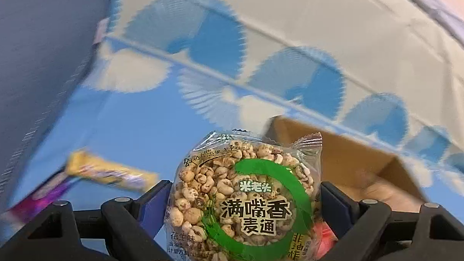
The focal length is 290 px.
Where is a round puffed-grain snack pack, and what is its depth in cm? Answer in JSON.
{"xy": [243, 201], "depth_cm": 12.2}
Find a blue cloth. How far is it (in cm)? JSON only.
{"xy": [20, 43], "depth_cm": 23.7}
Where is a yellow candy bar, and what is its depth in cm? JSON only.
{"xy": [84, 164], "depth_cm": 30.5}
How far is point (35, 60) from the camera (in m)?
0.261
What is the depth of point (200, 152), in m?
0.138
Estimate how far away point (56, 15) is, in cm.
32.2
